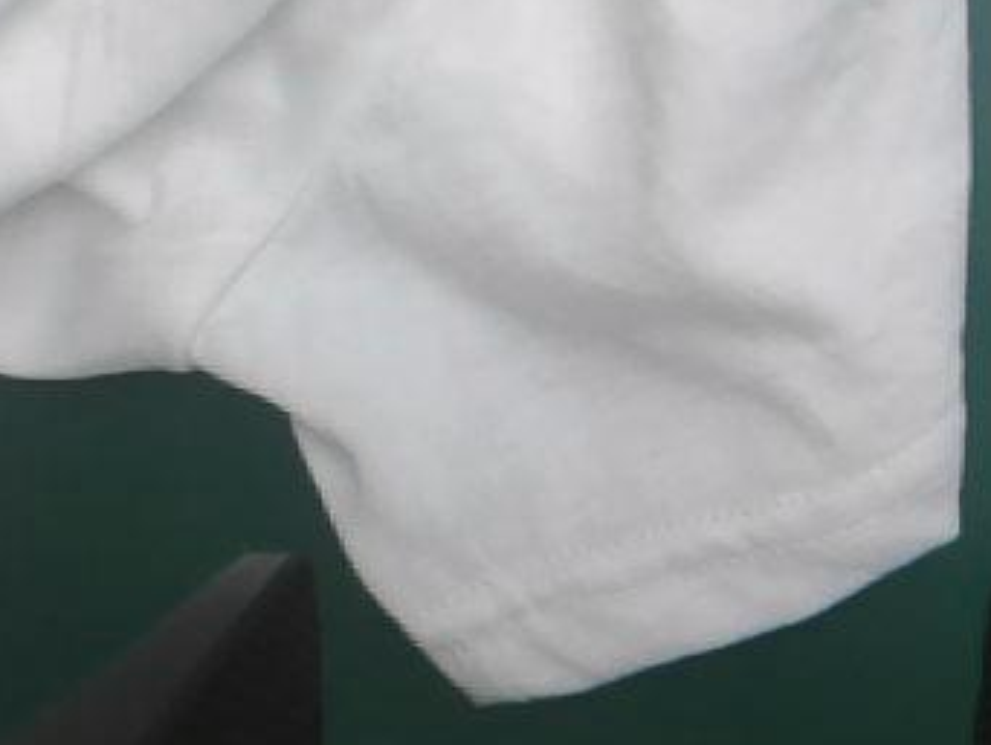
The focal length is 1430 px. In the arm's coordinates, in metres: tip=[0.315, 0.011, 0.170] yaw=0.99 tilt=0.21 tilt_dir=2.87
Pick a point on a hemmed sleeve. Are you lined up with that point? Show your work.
Hemmed sleeve: at (667, 300)
Spot straight below the gripper: (680, 415)
Error right in the image: about -0.002 m
Error up in the image: about 0.016 m
Image right, in the arm's axes = (cos(yaw), sin(yaw)) = (cos(0.99), sin(0.99)) = (0.549, 0.836)
Image up, in the arm's axes = (-sin(yaw), cos(yaw)) = (-0.836, 0.549)
Move = error right * image right + error up * image up = -0.002 * (0.549, 0.836) + 0.016 * (-0.836, 0.549) = (-0.014, 0.007) m
Goal = tip + move = (0.315, 0.011) + (-0.014, 0.007) = (0.301, 0.018) m
Length of the move = sqrt((-0.014)^2 + 0.007^2) = 0.016 m
Lined up (within 0.02 m)? 0.016 < 0.02, so yes
